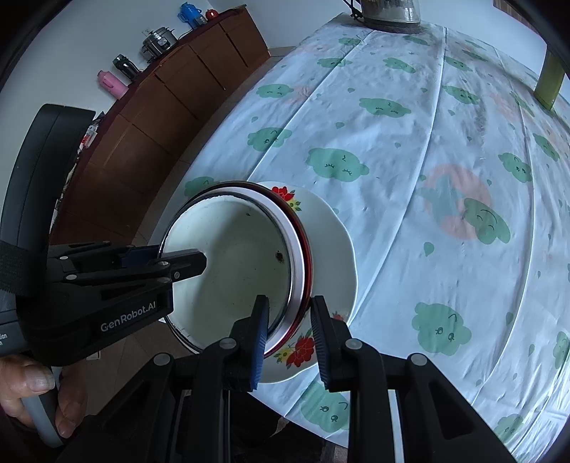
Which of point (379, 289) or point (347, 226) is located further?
point (347, 226)

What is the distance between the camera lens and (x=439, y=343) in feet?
0.487

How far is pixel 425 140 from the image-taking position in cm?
20.1

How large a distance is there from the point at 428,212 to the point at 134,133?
5.995 ft

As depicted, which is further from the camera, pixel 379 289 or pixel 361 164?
pixel 361 164

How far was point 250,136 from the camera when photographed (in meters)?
0.286

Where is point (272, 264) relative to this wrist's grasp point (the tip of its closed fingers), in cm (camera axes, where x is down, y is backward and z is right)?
(-2.2, -3.7, -1.2)

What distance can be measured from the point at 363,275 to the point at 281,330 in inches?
4.25

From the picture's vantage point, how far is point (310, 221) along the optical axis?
0.181 m

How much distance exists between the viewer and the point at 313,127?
25.4cm

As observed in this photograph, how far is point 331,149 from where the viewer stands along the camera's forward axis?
0.776 ft

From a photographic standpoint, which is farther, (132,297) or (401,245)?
(401,245)

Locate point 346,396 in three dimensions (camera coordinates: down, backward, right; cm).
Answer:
(14.0, -16.2, 5.5)

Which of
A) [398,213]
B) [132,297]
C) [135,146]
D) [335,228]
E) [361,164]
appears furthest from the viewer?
[135,146]

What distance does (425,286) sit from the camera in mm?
168

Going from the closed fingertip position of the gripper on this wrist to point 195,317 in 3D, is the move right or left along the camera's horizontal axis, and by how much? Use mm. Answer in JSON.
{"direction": "left", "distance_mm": 72}

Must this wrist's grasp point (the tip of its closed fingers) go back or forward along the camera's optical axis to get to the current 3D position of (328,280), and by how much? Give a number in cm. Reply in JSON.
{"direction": "forward", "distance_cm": 3.4}

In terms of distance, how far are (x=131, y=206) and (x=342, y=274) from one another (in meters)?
1.879

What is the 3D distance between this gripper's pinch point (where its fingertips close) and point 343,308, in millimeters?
45

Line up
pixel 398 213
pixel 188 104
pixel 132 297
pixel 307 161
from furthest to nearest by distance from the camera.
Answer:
1. pixel 188 104
2. pixel 307 161
3. pixel 398 213
4. pixel 132 297

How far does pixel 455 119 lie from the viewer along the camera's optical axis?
19.3 cm

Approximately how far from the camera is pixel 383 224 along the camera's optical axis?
19.6 cm

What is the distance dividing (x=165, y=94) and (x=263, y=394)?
6.323 ft

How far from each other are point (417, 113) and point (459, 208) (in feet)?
0.466

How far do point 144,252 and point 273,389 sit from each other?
0.571 feet

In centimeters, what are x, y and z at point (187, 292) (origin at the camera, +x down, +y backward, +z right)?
(3.7, -15.6, -7.8)

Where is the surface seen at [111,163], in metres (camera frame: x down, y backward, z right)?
(-0.608, -1.146, -1.297)
